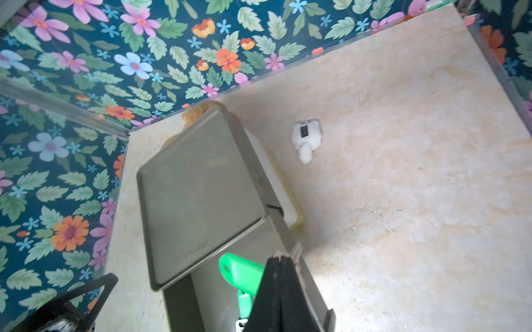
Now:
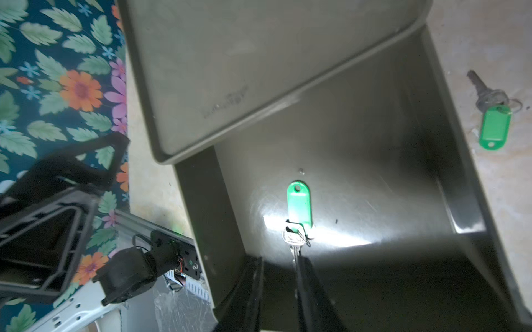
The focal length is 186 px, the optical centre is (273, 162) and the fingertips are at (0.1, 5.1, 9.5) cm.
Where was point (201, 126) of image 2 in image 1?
[183, 262]
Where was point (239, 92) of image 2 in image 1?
[204, 242]
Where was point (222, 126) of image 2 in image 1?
[195, 262]
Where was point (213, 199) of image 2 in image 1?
[189, 314]
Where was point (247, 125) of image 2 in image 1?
[207, 260]
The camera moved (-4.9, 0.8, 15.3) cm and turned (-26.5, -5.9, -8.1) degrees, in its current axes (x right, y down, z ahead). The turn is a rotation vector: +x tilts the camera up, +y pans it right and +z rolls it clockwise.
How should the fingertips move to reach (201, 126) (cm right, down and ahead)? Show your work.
Match in image 1: (183, 262)
Lens distortion: small, but non-square pixels can throw off triangulation
Depth ≈ 13.7 cm
Right of the camera ≈ -5.3 cm
Down from the camera ≈ -2.5 cm
Offset = (right, down, depth) - fingertips = (-5.3, -2.5, 13.7) - (0.1, 5.1, 9.5) = (-5.4, -7.6, 4.2) cm
Would closing now pinch that exact spot? no
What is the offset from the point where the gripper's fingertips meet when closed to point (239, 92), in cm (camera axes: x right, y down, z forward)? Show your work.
Match in image 1: (204, 242)
Lens distortion: small, but non-square pixels can throw off triangulation
Depth ≈ 12.0 cm
Right of the camera ≈ -2.2 cm
Down from the camera ≈ -4.2 cm
Offset = (right, down, depth) - fingertips = (-2.2, -4.2, 12.0) - (0.1, 5.1, 9.5) = (-2.3, -9.3, 2.5) cm
Would closing now pinch that exact spot? no
